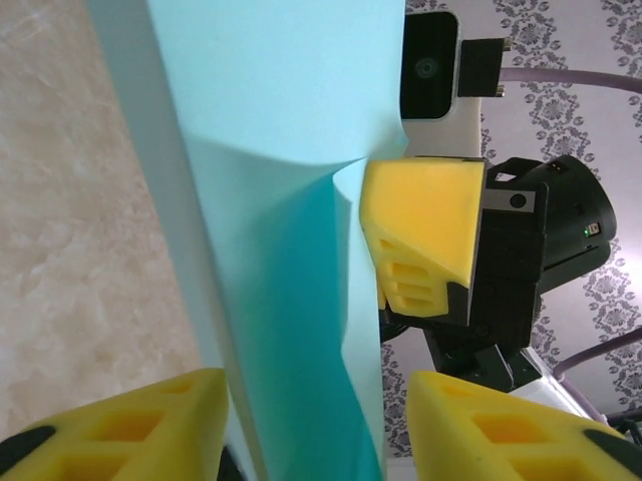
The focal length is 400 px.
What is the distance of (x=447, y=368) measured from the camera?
243mm

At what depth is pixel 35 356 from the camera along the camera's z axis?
1.087ft

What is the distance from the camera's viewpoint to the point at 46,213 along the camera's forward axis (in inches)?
15.47

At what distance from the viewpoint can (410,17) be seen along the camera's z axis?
5.74 inches

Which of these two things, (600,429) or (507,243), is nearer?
(600,429)

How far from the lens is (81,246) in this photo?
422mm

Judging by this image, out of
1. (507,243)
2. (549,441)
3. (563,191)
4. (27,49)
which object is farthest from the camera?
(27,49)

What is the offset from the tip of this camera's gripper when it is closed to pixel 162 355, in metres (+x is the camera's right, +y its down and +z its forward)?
(-0.189, 0.103, 0.391)

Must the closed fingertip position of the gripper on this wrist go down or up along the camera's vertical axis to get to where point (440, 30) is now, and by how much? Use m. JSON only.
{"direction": "up", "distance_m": 0.113}

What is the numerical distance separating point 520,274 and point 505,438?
8.5 centimetres

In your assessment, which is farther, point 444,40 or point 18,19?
point 18,19

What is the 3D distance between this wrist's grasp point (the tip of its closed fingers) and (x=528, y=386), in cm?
25.0

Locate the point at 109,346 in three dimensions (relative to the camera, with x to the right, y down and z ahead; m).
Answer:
(-0.215, 0.107, 0.411)

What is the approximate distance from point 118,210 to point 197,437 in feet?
1.617

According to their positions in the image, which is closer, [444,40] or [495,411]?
[495,411]

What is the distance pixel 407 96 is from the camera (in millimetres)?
155

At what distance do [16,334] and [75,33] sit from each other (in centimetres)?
43.7

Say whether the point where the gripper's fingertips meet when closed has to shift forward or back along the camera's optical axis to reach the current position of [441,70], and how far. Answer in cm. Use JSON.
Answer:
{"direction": "forward", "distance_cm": 5.5}

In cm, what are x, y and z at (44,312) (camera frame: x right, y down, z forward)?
(-24.4, 6.2, 35.3)

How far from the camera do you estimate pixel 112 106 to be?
56.7 cm

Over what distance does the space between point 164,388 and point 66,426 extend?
0.018 meters

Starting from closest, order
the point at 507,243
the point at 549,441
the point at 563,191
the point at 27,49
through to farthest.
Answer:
the point at 549,441 < the point at 507,243 < the point at 563,191 < the point at 27,49

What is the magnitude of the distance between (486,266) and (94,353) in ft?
1.272

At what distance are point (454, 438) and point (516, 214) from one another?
0.103m

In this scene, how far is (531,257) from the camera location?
0.140 metres

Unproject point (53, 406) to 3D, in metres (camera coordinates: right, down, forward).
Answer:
(-0.221, 0.138, 0.331)

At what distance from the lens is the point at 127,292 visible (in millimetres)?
466
